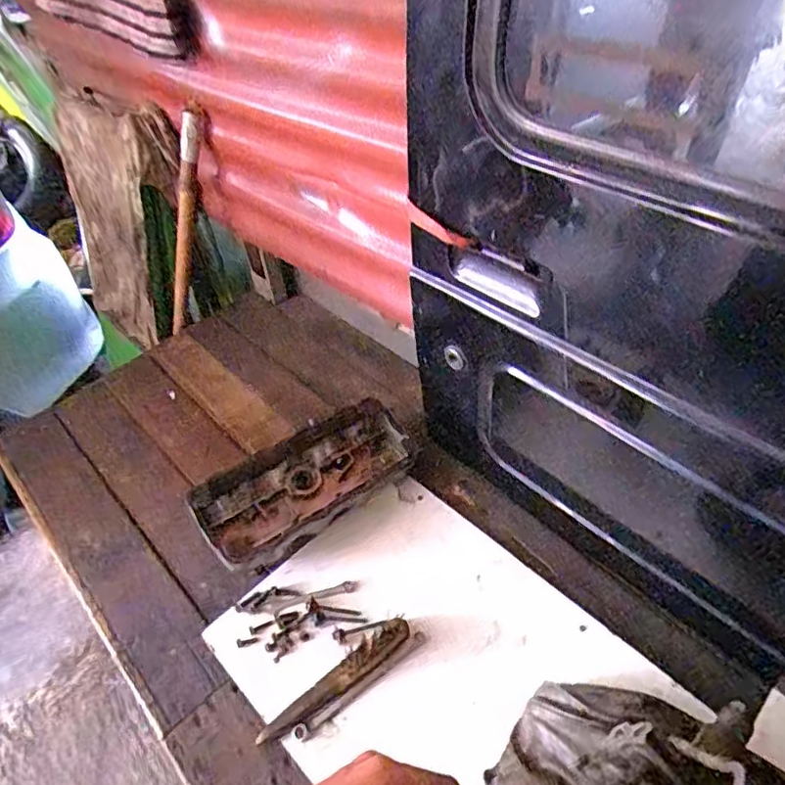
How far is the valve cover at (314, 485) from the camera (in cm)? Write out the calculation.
Endpoints: (206, 542), (406, 433)
Real size ≈ 34.1 cm
Apparent size = √((406 - 206)² + (542 - 433)²) = 228 px
Focal length ≈ 590 px
Distance from the camera = focal length × real size / apparent size = 590 × 34.1 / 228 = 88.2 cm
